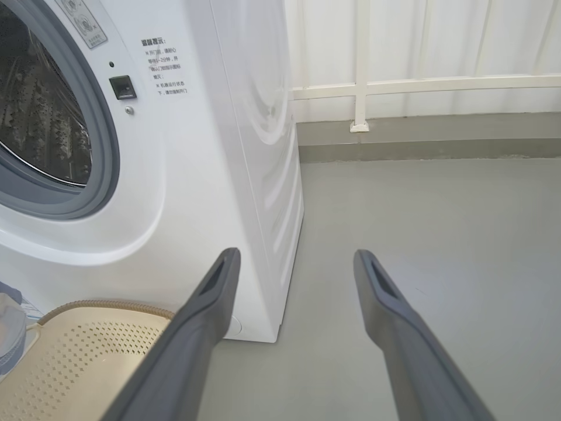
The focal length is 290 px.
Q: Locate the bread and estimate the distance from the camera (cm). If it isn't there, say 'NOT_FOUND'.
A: NOT_FOUND
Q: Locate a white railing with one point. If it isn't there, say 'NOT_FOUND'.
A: 439,84
